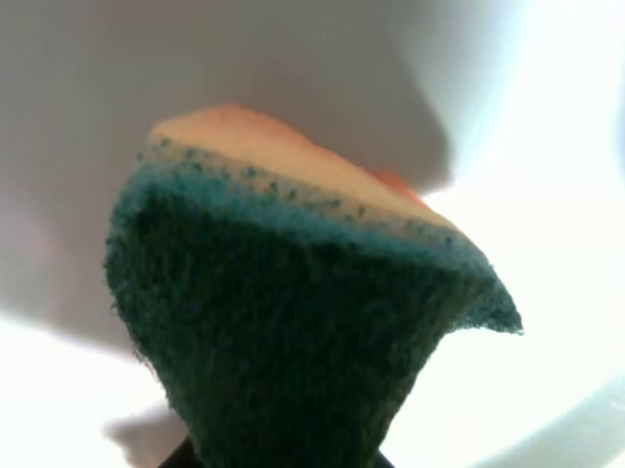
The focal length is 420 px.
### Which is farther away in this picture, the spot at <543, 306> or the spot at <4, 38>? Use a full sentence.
Checking the spot at <543, 306> against the spot at <4, 38>, the farther from the camera turns out to be the spot at <543, 306>.

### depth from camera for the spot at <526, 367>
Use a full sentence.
The photo places the spot at <526, 367> at a depth of 0.112m.

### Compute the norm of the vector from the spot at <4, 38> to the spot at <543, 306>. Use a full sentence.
The real-world distance between the spot at <4, 38> and the spot at <543, 306> is approximately 0.116m.

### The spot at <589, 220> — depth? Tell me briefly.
The spot at <589, 220> sits 0.094m from the camera.

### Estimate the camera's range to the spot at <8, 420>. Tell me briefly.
From the lens, the spot at <8, 420> is about 0.085m away.

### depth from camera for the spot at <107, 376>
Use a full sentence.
Relative to the camera, the spot at <107, 376> sits at a depth of 0.085m.

